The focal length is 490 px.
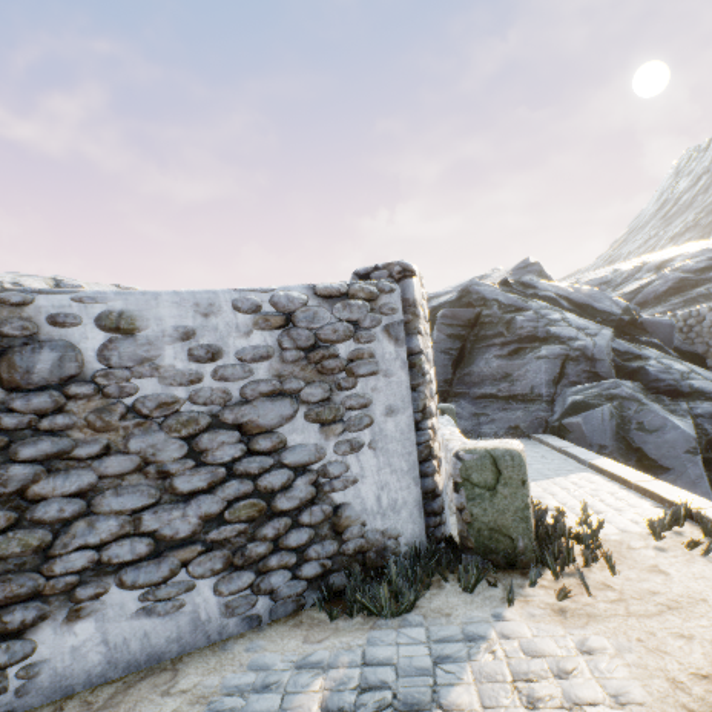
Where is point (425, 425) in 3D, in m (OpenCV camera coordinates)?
(0.73, 0.74, 5.14)

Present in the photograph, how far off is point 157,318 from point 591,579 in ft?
14.5

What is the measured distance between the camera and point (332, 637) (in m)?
3.85

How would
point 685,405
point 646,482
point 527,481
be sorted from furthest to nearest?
point 685,405 > point 646,482 > point 527,481

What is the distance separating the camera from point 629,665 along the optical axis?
10.3 feet

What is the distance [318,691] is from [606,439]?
972 cm

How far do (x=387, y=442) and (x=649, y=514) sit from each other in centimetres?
356

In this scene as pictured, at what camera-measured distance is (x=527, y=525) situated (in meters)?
4.79

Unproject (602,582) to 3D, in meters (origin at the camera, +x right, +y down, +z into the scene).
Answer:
(2.19, 2.02, 4.33)

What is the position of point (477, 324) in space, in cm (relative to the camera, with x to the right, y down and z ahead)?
(377, -94, 1524)

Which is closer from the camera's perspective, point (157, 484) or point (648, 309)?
point (157, 484)

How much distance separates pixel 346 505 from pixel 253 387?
145 centimetres

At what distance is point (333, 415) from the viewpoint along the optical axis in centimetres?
469

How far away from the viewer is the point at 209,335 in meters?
4.18

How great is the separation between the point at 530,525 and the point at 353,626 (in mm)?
2009

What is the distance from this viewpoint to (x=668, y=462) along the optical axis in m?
10.6

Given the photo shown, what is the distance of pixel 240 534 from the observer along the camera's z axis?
163 inches

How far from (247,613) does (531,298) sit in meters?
13.5

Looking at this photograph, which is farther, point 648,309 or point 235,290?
point 648,309

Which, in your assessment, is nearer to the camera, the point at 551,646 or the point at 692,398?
the point at 551,646

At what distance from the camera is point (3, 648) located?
10.7 feet

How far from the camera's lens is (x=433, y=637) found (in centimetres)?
371

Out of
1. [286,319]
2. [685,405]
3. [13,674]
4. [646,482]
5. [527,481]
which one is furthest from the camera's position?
[685,405]
